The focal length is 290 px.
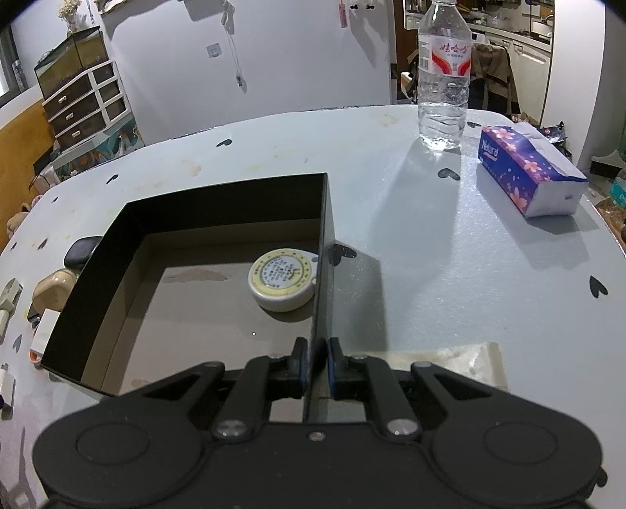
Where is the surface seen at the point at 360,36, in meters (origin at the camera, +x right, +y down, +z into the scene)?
(0.151, -0.861, 0.800)

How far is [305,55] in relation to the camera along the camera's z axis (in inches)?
34.24

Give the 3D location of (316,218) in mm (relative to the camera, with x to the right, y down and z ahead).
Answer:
(-3, -44, 236)

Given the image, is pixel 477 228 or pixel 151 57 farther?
pixel 151 57

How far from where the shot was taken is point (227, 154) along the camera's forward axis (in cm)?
40.6

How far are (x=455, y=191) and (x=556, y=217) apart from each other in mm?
126

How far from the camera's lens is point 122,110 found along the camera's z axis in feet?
2.990

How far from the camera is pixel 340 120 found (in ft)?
1.420

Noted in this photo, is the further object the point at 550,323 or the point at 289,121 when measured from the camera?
the point at 289,121

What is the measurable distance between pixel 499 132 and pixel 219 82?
1.088 meters

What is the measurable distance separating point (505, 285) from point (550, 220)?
0.415 ft

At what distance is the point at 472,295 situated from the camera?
0.663 feet

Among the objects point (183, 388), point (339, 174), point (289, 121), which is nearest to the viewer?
point (183, 388)

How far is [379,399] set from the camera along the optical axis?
64 mm

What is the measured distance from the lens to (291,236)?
0.252m

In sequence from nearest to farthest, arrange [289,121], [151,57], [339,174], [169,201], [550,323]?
[550,323] < [169,201] < [339,174] < [289,121] < [151,57]

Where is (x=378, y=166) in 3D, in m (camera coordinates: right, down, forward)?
(0.070, -0.126, 0.328)

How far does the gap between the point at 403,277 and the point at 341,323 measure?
6.3 centimetres

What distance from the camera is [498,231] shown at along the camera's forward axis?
23.9cm

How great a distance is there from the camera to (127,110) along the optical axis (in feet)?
3.076

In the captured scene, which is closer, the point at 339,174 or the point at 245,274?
the point at 245,274

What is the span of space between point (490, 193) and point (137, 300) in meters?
0.383

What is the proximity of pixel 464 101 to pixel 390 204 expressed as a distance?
0.603 feet
